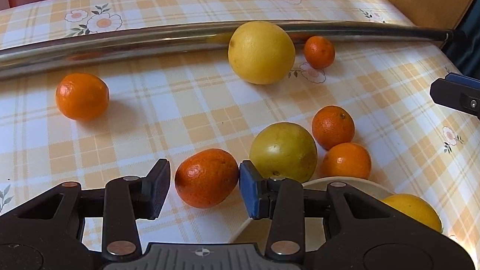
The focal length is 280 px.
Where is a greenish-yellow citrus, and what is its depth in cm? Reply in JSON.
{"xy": [283, 152], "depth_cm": 16.3}
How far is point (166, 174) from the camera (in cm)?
12.8
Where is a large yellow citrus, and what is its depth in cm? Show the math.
Location: (260, 53)
Opposite edges: (257, 84), (266, 22)
Size in the image = sqrt((266 - 257)^2 + (84 - 22)^2) = 63 px
Real size: about 5.3 cm
Depth = focal length * real size / size in the image = 280 * 5.3 / 63 = 23.6 cm
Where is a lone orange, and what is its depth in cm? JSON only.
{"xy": [82, 97], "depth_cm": 18.2}
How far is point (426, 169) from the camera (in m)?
0.22
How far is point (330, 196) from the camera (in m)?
0.09
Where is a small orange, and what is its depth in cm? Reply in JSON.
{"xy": [319, 52], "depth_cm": 26.6}
